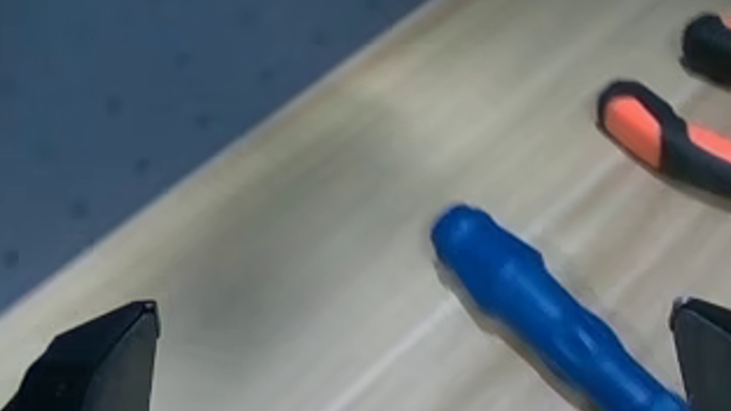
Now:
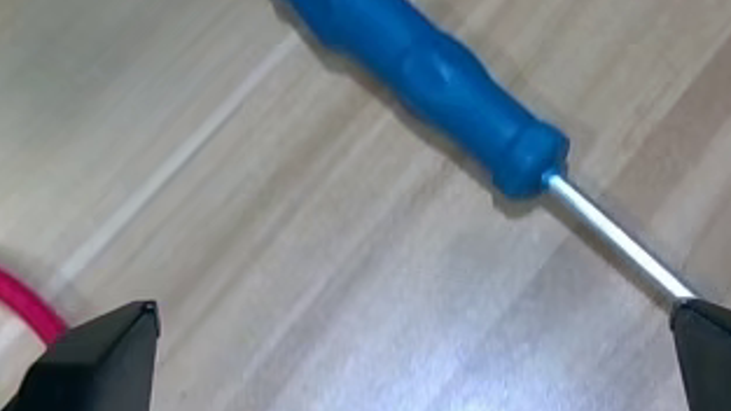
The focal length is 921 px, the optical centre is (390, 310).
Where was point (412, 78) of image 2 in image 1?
[558, 345]
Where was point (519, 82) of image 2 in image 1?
[647, 354]
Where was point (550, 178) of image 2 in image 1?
out of view
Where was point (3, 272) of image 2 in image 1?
out of view
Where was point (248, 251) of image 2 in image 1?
out of view
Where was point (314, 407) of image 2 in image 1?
out of view
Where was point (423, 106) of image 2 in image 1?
[566, 369]
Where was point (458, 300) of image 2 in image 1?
out of view
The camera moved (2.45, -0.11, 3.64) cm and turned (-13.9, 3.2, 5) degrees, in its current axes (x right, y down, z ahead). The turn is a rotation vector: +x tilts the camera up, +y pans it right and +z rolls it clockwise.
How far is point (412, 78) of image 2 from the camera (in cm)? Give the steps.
In image 1: (558, 345)
Lens distortion: small
Corrected for the turn = (558, 345) rotated by (13.9, -3.2, -5) degrees = (501, 107)
Shift in x = 501 - 412 = 89 px
Pixels from centre = 501 - 390 = 111 px
Depth = (focal length * move right - pixels from centre * move ahead) / shift = (921 * 2.45 - 111 * 3.64) / 89 = (2256.45 - 404.04) / 89 = 1852.41 / 89 = 20.8 cm
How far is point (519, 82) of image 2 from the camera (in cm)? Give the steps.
In image 1: (647, 354)
Lens distortion: small
Corrected for the turn = (647, 354) rotated by (13.9, -3.2, -5) degrees = (590, 109)
Shift in x = 590 - 519 = 71 px
Pixels from centre = 590 - 390 = 200 px
Depth = (focal length * move right - pixels from centre * move ahead) / shift = (921 * 2.45 - 200 * 3.64) / 71 = (2256.45 - 728) / 71 = 1528.45 / 71 = 21.5 cm
